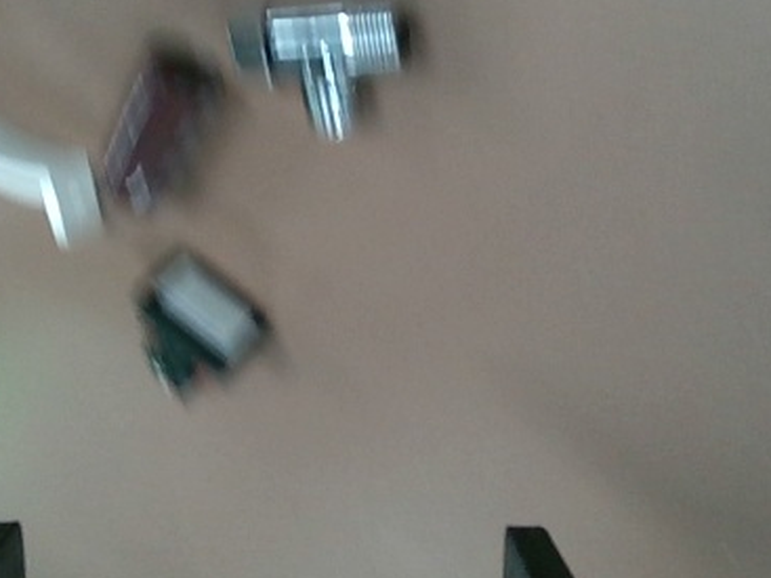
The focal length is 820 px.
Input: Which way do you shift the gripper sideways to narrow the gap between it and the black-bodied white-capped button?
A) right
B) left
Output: B)
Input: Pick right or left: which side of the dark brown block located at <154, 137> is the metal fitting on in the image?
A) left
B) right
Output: B)
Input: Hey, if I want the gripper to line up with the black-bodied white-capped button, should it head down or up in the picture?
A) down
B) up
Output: B)
